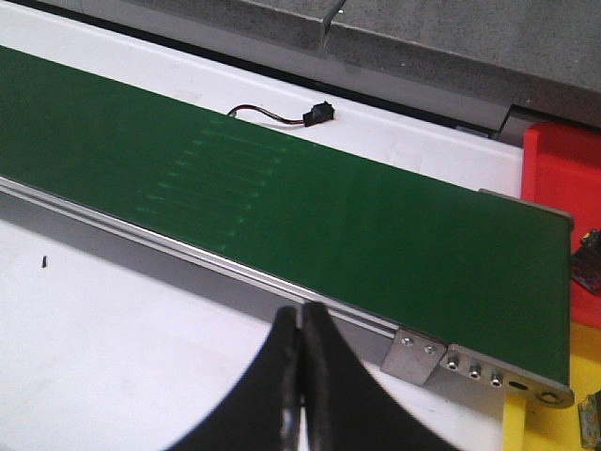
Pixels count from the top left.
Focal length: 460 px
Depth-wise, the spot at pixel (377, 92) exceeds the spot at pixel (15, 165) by 19.0 centimeters.
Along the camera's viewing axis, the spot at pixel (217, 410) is 7.2 centimeters out.
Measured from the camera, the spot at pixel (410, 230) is 36.6 centimeters away.
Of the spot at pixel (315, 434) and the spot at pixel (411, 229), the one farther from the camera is the spot at pixel (411, 229).
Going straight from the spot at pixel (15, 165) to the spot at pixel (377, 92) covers 40.0 centimeters.
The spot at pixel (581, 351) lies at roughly 37.6 centimeters from the camera.
